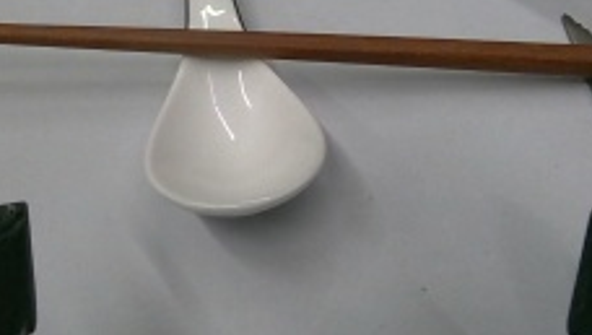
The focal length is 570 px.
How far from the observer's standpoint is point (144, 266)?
5.19 inches

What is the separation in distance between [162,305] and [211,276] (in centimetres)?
1.3

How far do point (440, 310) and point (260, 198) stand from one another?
0.150ft

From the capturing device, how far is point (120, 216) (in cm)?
14.0

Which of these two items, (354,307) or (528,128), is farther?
(528,128)

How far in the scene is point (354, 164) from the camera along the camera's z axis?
0.147 metres

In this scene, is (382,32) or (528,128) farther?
(382,32)

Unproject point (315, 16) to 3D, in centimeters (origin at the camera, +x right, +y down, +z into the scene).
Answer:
(0.6, -4.8, 18.1)

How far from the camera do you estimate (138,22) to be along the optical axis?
0.186 metres

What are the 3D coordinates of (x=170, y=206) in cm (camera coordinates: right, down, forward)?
(-3.2, 1.0, 14.2)

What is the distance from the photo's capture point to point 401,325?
0.398 feet

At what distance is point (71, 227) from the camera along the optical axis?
139mm

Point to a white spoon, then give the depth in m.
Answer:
(234, 128), 0.143 m

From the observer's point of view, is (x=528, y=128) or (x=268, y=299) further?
(x=528, y=128)

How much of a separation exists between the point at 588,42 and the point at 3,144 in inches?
6.67

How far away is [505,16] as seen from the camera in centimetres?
17.6

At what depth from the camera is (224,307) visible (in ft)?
0.410

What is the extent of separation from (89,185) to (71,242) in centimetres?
1.7
